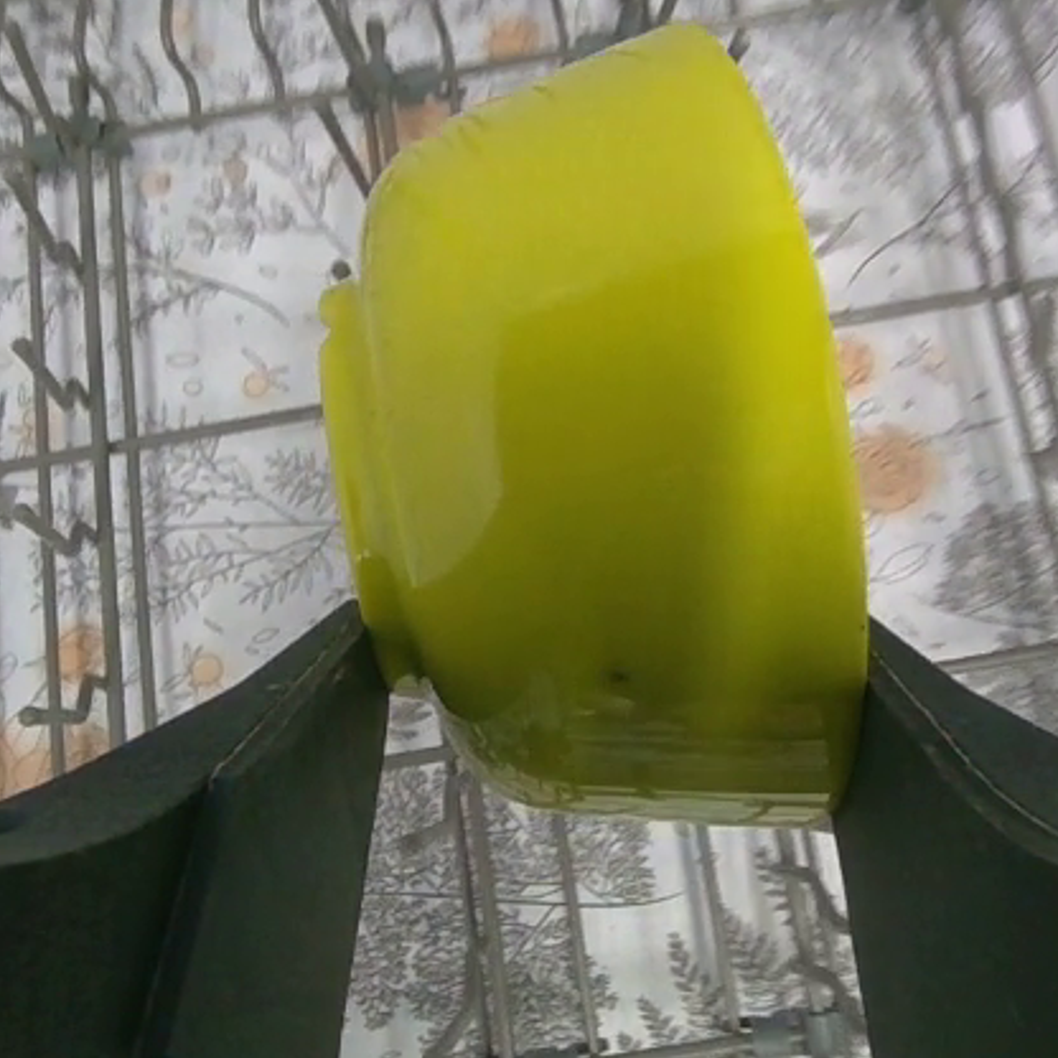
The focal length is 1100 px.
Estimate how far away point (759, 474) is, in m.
0.106
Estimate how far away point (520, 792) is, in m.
0.130
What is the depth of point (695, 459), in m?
0.107
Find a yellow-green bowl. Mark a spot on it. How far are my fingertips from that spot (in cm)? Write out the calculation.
Where the fingertips would meet: at (614, 613), depth ~ 14.9 cm
Yellow-green bowl: at (591, 425), depth ~ 10.9 cm
Ahead = object depth - fingertip depth = 10.9 - 14.9 = -4.0 cm
Right of the fingertips ~ -0.2 cm
Down from the fingertips ~ -2.4 cm
Total distance = sqrt(ahead**2 + right**2 + down**2) = sqrt((-4.0)**2 + (-0.2)**2 + (-2.4)**2) = 4.7 cm
